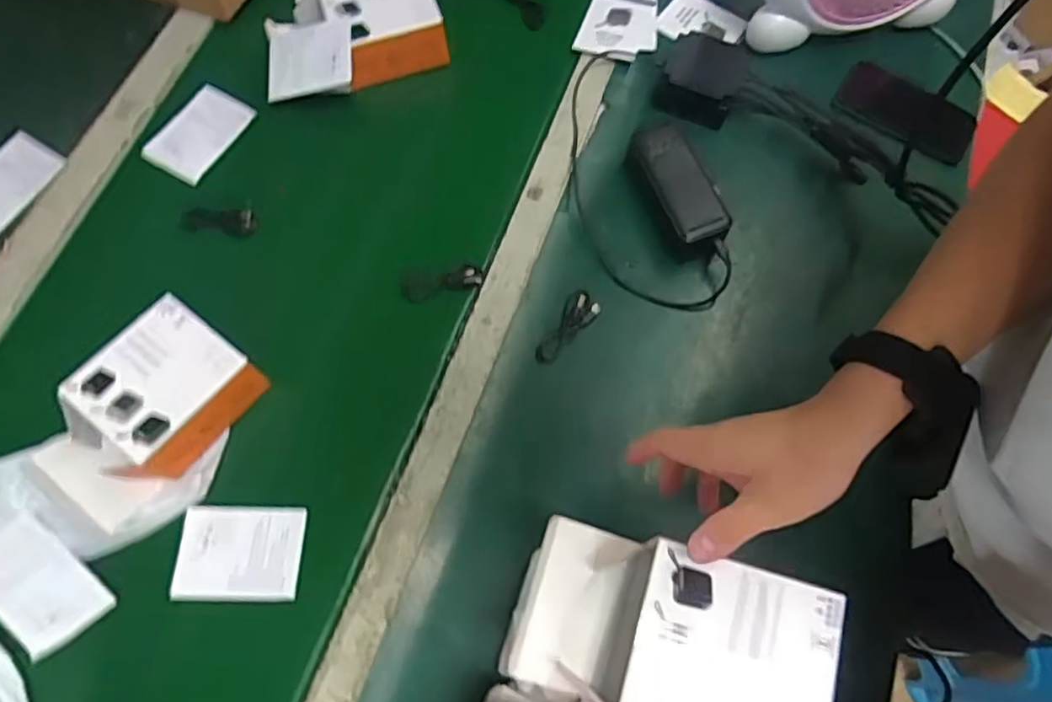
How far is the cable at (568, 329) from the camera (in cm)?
63.1
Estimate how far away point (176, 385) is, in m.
0.54
